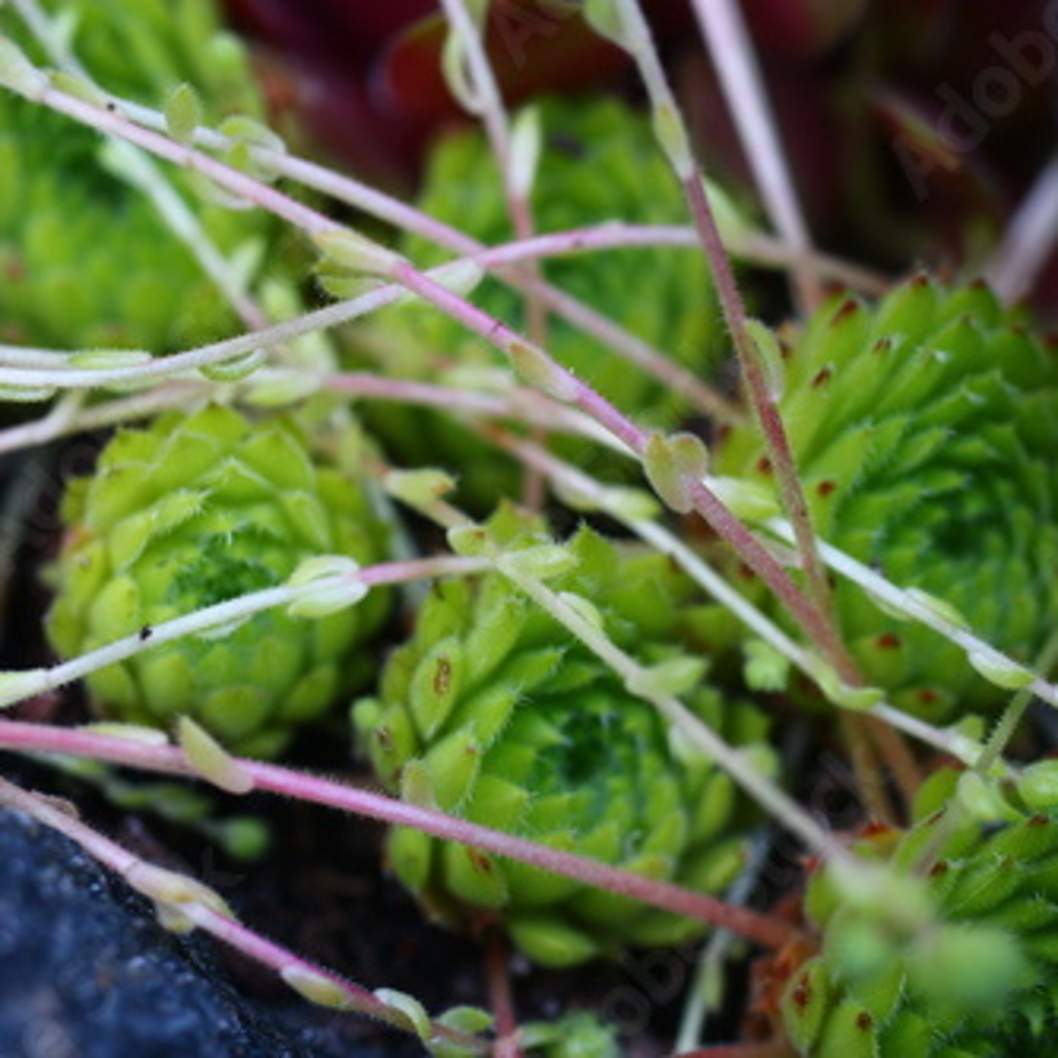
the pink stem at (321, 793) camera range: 13.0 cm
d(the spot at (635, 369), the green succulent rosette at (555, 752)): 3.0 cm
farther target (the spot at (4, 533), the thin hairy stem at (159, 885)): the spot at (4, 533)
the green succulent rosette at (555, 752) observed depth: 13.8 cm
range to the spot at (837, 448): 14.2 cm
